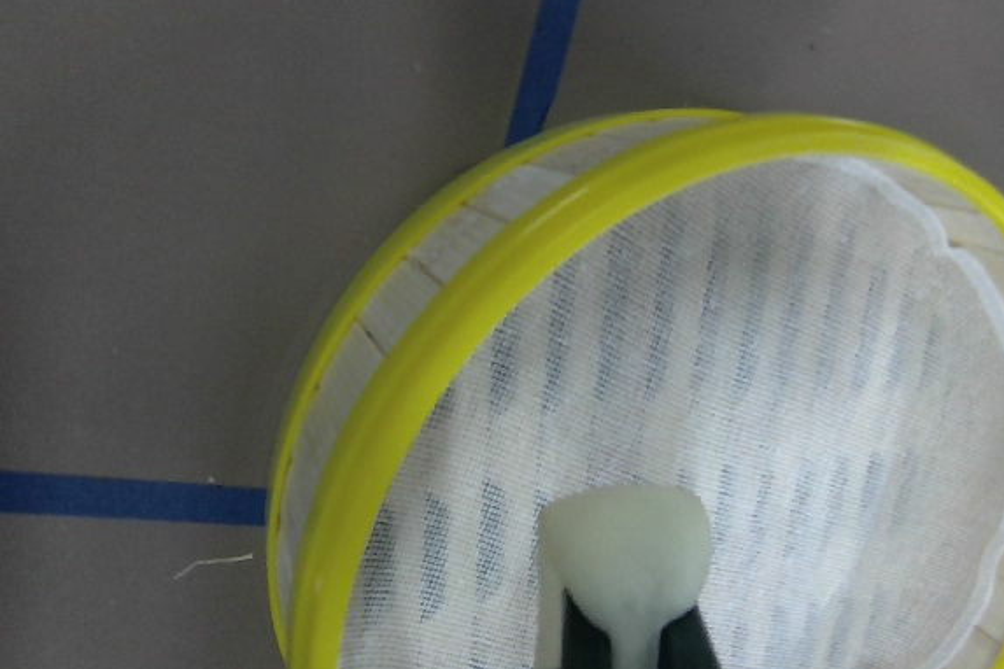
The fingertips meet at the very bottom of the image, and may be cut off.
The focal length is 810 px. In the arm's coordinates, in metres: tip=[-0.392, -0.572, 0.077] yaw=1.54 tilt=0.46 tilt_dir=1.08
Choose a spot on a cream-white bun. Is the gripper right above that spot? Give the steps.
Cream-white bun: at (626, 559)
Spot straight below the gripper: (527, 514)
Offset right in the picture ≈ -0.008 m (measured in the arm's xy plane; from this camera angle, the point appears right of the landing spot)
Offset up in the picture ≈ 0.027 m (measured in the arm's xy plane; from this camera angle, the point appears below the landing spot)
Picture right, in the arm's axes = (cos(yaw), sin(yaw)) = (cos(1.54), sin(1.54)) = (0.031, 1.000)
Picture up, in the arm's axes = (-sin(yaw), cos(yaw)) = (-1.000, 0.031)
Move = offset right * picture right + offset up * picture up = -0.008 * (0.031, 1.000) + 0.027 * (-1.000, 0.031) = (-0.027, -0.007) m
Target = tip + move = (-0.392, -0.572) + (-0.027, -0.007) = (-0.419, -0.579) m
Distance to move = sqrt((-0.027)^2 + (-0.007)^2) = 0.028 m
Lined up (within 0.02 m)? 0.028 >= 0.02, so no
